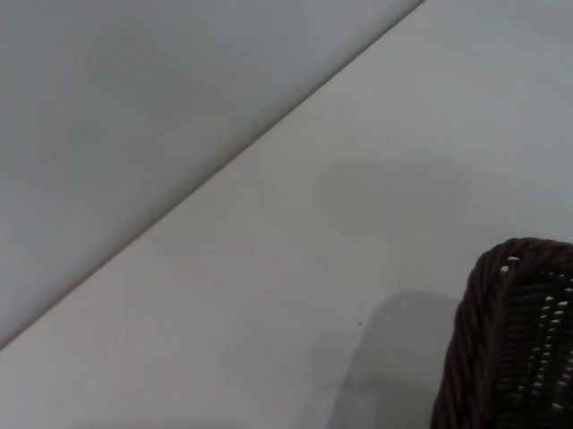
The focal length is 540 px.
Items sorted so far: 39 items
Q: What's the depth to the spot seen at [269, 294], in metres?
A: 0.336 meters
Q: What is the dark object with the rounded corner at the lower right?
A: a wicker basket or woven chair
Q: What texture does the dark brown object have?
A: woven, like wicker
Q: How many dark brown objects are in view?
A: one
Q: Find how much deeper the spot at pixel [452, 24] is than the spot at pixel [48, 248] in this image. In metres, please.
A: 0.166 meters
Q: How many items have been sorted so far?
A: 39 items
